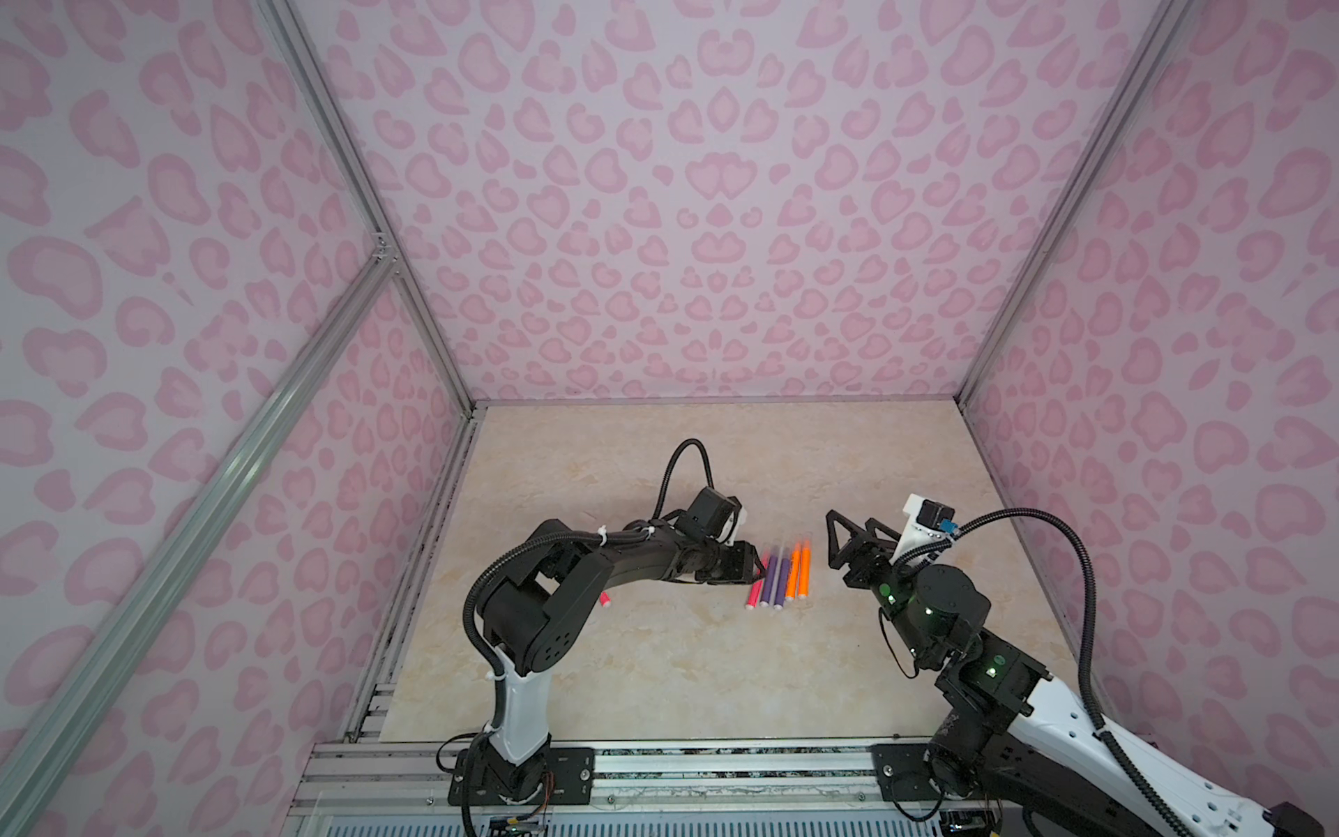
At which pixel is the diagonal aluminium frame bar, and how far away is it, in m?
(372, 281), 0.871 m
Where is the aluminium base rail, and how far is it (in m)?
(616, 777), 0.760 m
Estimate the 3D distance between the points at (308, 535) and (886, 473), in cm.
103.8
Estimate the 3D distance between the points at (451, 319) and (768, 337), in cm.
67.0
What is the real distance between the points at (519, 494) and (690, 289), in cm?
54.1
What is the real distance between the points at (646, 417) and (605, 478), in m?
0.19
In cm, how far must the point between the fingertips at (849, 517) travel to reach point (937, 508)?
14.3
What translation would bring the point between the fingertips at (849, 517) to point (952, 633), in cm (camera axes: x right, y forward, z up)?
4.8, -19.2, -9.6
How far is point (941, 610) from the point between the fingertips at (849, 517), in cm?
22.2
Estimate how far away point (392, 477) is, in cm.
99.2
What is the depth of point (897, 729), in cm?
79.1
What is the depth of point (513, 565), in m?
0.53
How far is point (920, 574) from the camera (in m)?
0.56
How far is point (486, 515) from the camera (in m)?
1.04
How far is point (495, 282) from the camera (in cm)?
102.7
